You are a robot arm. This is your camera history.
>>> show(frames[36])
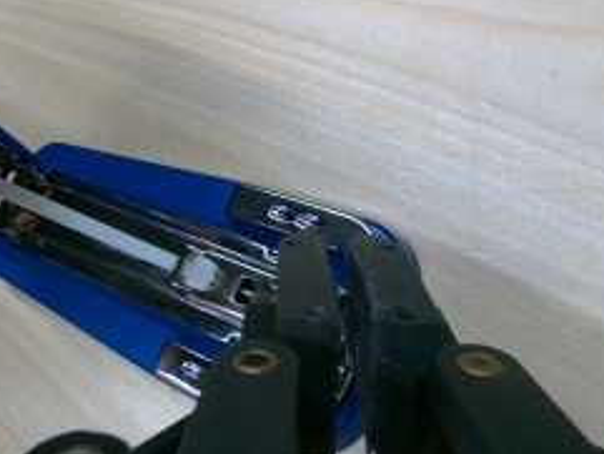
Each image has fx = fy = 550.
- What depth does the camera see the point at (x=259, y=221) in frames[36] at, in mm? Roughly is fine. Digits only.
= 131
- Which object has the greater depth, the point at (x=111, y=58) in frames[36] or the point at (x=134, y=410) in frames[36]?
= point at (x=111, y=58) in frames[36]
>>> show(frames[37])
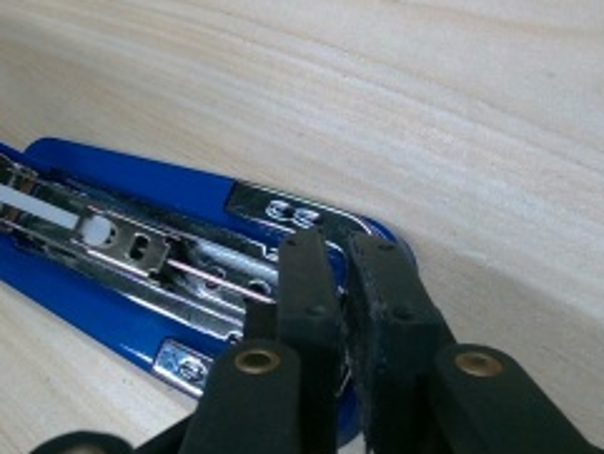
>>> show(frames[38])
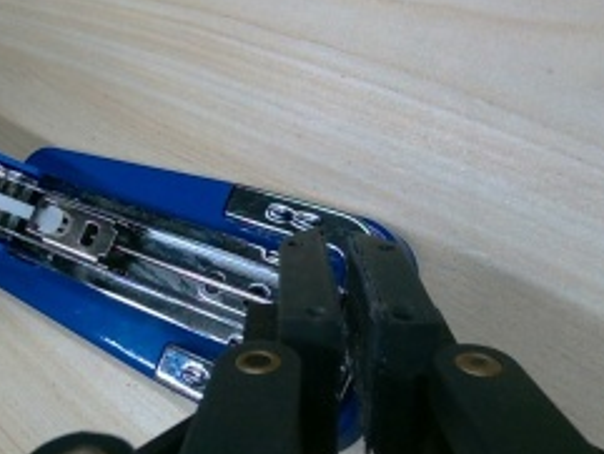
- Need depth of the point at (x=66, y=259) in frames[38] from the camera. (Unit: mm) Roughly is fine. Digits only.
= 150
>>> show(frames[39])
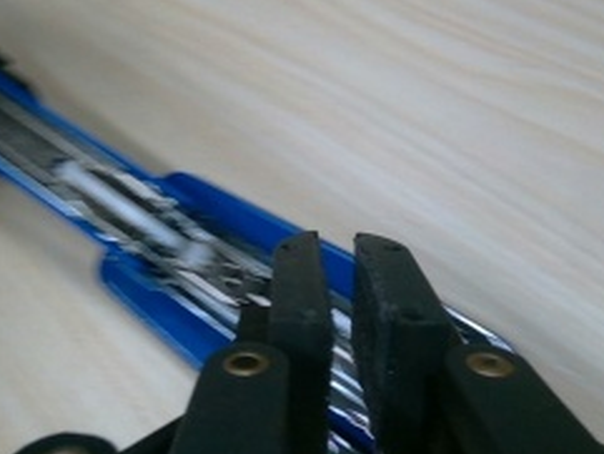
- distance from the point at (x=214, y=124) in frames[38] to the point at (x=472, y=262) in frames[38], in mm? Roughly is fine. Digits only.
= 90
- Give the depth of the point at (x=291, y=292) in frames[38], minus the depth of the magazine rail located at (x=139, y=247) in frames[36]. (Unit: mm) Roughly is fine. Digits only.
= -53
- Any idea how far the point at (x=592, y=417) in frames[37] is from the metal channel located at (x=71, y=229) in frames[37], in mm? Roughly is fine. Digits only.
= 138
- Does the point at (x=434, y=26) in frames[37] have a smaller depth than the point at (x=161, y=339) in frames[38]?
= no
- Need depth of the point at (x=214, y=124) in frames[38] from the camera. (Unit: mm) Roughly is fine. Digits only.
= 172
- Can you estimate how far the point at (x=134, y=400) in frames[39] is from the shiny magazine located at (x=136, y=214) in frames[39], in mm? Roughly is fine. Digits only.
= 60
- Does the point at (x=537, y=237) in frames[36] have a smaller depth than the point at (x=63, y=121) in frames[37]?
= yes
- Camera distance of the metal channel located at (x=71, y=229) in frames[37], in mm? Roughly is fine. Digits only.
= 153
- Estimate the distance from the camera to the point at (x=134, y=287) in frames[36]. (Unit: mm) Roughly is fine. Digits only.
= 137
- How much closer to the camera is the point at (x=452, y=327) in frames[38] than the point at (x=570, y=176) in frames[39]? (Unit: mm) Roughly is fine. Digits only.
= 42
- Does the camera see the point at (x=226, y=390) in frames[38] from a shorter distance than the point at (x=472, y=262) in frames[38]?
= yes
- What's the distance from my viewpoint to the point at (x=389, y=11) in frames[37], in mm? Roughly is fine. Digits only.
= 164
